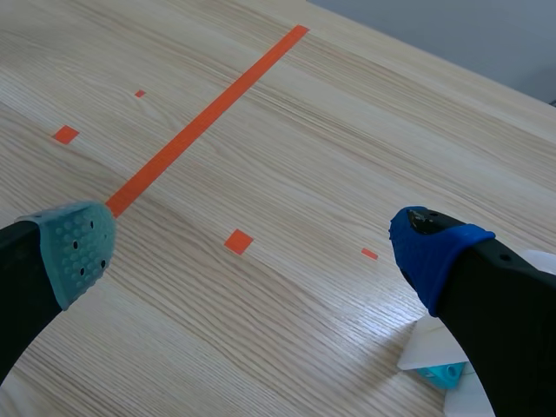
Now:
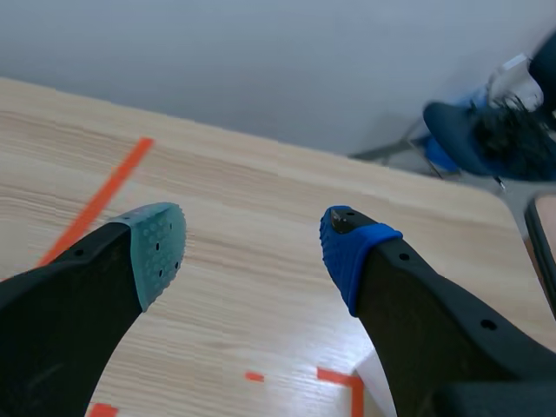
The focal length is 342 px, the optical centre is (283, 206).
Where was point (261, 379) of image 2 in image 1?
[374, 256]
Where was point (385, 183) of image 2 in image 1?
[541, 121]
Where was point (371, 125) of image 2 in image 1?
[519, 78]
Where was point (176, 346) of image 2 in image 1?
[305, 207]
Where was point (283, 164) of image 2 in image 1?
[431, 77]
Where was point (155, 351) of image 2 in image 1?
[286, 206]
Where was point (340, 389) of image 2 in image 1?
hidden
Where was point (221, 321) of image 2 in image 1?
[346, 199]
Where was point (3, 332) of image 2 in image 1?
on the gripper
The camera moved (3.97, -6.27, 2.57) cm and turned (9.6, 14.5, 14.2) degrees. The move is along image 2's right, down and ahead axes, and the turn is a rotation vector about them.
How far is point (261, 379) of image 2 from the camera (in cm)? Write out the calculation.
Match in image 1: (374, 256)
Lens distortion: small
Without the rotation = (374, 256) rotated by (-9.6, -14.5, -14.2) degrees = (304, 300)
Shift in y = 300 - 379 = -79 px
Pixels from centre = 300 - 206 = 94 px
Depth = (focal length * move down - pixels from centre * move ahead) / shift = (342 * (-6.27) - 94 * 2.57) / (-79) = (-2144.34 - 241.58) / (-79) = -2385.92 / (-79) = 30.2 cm
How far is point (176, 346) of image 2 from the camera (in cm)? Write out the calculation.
Match in image 1: (305, 207)
Lens distortion: small
Without the rotation = (305, 207) rotated by (-9.6, -14.5, -14.2) degrees = (225, 270)
Shift in y = 270 - 346 = -76 px
Pixels from centre = 270 - 206 = 64 px
Depth = (focal length * move down - pixels from centre * move ahead) / shift = (342 * (-6.27) - 64 * 2.57) / (-76) = (-2144.34 - 164.48) / (-76) = -2308.82 / (-76) = 30.4 cm
